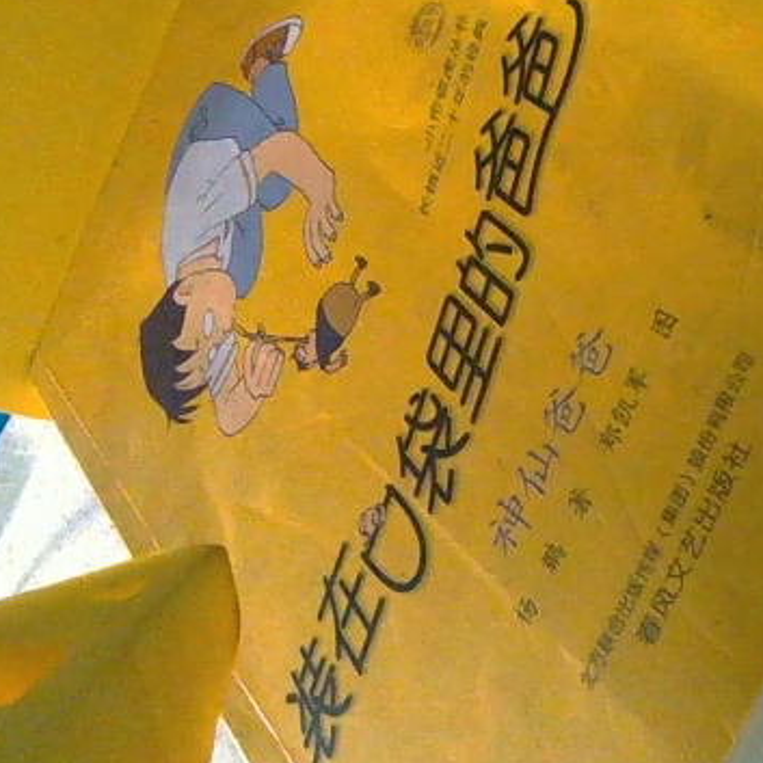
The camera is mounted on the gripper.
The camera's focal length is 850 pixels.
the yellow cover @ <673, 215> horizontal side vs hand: right
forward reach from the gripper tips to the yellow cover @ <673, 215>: 0.036 m
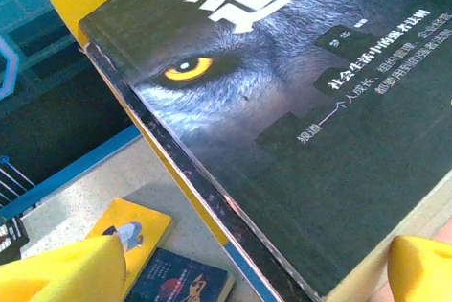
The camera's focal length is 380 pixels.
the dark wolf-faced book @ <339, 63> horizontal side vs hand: right
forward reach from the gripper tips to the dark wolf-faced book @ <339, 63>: 0.052 m
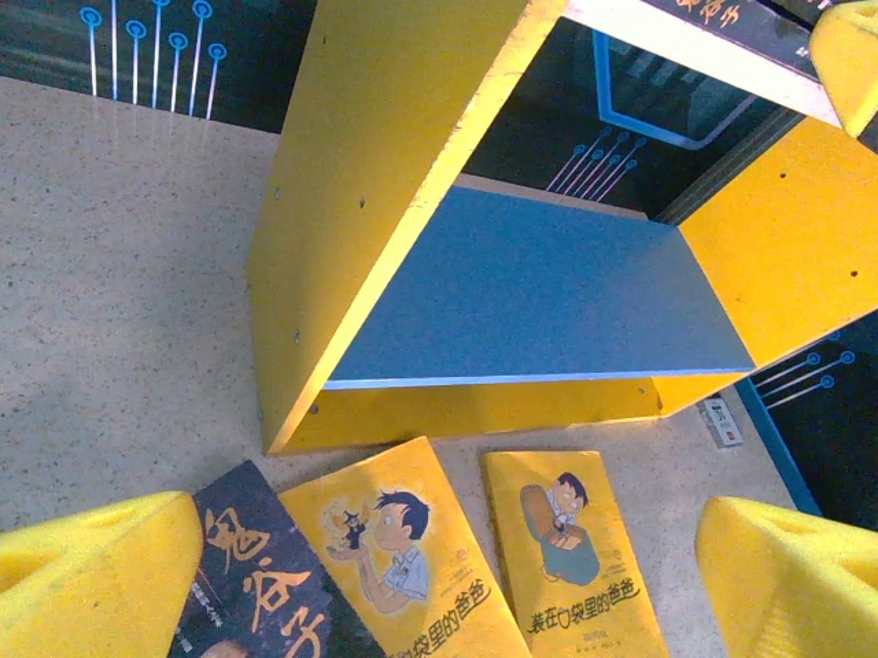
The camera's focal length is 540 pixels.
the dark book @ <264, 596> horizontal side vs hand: left
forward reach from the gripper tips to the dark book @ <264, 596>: 0.172 m
